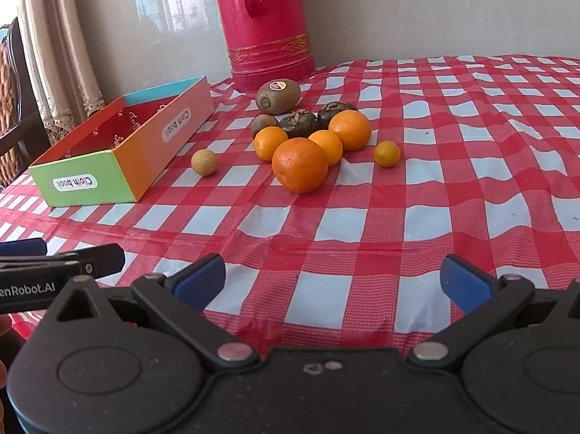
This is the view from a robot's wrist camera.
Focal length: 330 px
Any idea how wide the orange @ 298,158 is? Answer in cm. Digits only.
4.2
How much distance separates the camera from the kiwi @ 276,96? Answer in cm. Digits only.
39.0
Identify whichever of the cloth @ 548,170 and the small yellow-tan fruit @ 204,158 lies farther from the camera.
small yellow-tan fruit
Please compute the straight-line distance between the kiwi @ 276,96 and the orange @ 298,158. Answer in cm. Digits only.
18.4
